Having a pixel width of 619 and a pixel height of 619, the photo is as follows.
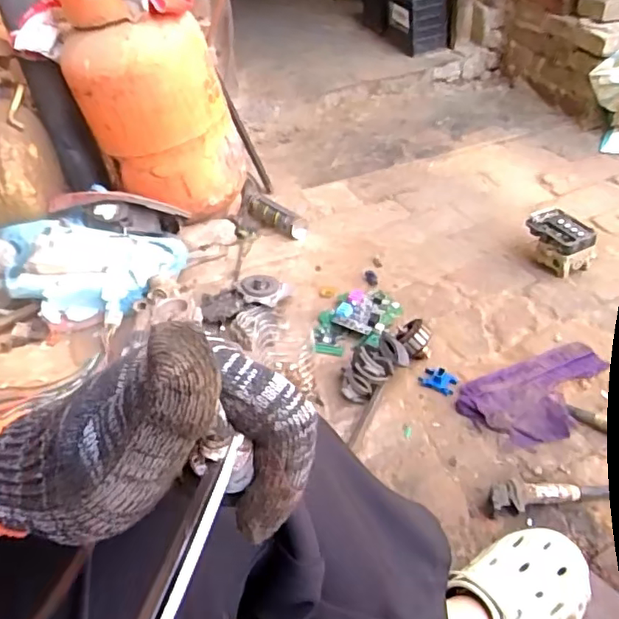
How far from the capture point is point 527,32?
1.668 meters

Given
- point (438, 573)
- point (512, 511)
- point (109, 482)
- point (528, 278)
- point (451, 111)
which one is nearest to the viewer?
point (109, 482)

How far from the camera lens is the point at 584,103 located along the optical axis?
150.6 centimetres

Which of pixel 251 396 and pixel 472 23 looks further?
pixel 472 23

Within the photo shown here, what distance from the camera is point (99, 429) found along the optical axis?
17.9 cm

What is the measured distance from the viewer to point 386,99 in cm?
175.7

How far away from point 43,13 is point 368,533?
1256mm

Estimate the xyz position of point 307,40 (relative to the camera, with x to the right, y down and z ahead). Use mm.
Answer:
(-7, -1008, 2153)

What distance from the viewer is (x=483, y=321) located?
1.053 meters

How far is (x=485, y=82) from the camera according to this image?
1779 mm

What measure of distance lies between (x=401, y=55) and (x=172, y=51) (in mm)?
941

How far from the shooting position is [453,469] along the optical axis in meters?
0.830

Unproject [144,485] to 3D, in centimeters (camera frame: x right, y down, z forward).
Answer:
(-5.2, 5.6, 18.1)

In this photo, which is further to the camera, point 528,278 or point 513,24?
point 513,24

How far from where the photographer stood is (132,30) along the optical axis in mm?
1126

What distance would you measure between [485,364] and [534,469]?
208mm

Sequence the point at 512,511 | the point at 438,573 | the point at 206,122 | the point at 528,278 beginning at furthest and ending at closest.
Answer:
the point at 206,122
the point at 528,278
the point at 512,511
the point at 438,573

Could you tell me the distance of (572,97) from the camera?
1527 millimetres

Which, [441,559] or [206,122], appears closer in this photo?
[441,559]

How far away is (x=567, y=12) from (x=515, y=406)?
112.2 cm

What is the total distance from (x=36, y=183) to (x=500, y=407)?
0.992 meters

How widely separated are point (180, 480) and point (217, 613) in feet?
0.405

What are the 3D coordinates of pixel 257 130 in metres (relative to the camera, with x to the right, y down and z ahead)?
(-0.160, -0.551, 1.767)
